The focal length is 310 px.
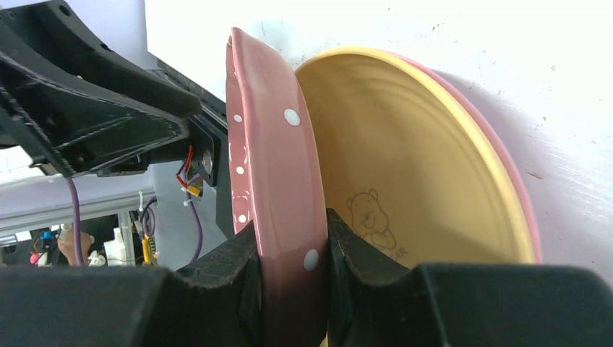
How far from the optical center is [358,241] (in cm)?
9.7

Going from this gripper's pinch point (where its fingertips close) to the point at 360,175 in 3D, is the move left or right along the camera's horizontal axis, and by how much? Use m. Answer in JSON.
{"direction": "right", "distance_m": 0.037}

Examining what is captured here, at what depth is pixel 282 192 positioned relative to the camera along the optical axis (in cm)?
9.8

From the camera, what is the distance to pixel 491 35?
13.2cm

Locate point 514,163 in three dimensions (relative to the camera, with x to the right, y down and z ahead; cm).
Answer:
(8.9, -0.4, 13.1)

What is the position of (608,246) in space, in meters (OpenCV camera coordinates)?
(0.110, 0.027, 0.112)

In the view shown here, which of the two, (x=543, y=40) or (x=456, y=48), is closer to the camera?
(x=543, y=40)

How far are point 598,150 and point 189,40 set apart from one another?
449mm

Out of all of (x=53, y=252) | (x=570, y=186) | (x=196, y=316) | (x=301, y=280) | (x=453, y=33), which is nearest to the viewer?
(x=196, y=316)

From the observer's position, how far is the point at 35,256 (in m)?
1.219

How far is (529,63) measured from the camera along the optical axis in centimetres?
12.3

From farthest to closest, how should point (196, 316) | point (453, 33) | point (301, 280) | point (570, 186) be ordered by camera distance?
point (453, 33)
point (570, 186)
point (301, 280)
point (196, 316)

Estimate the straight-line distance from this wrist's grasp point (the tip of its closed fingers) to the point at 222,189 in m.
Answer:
0.271

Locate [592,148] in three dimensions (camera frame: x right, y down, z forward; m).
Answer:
(0.104, -0.009, 0.112)

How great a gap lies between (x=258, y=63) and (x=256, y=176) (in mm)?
46

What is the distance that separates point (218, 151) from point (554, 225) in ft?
1.128

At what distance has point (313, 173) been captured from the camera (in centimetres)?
10.4

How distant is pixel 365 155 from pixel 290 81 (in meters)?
0.081

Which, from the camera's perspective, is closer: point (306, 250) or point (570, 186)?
point (306, 250)

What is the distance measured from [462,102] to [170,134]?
0.181m

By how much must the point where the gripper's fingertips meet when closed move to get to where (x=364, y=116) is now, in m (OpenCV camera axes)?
(0.036, -0.049, 0.022)

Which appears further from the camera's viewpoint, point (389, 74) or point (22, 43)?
point (22, 43)

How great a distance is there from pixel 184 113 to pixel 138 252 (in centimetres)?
117.3

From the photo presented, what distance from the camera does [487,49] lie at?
13.4 centimetres

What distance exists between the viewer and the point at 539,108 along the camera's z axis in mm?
123

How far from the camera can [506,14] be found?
0.416 ft

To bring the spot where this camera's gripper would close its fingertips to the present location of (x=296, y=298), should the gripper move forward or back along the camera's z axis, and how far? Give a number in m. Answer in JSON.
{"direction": "back", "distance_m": 0.054}
